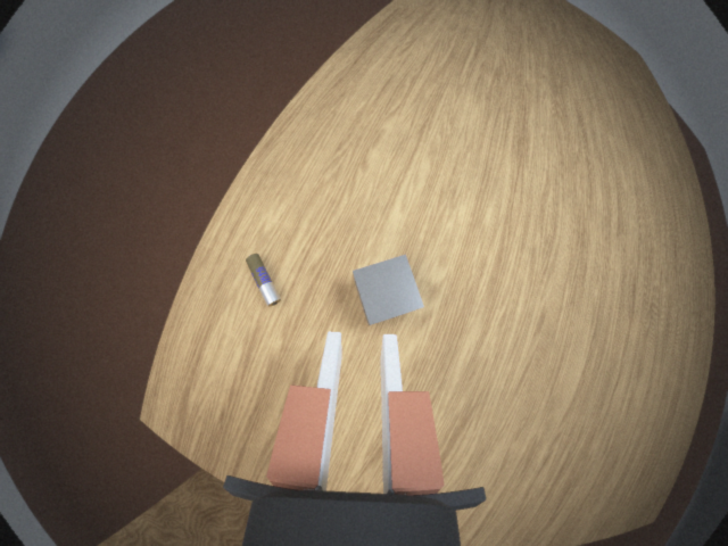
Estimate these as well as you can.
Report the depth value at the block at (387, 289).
20.1 centimeters.

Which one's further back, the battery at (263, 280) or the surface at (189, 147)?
The surface at (189, 147), by depth.

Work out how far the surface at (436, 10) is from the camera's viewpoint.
Maybe 36.1 centimeters.

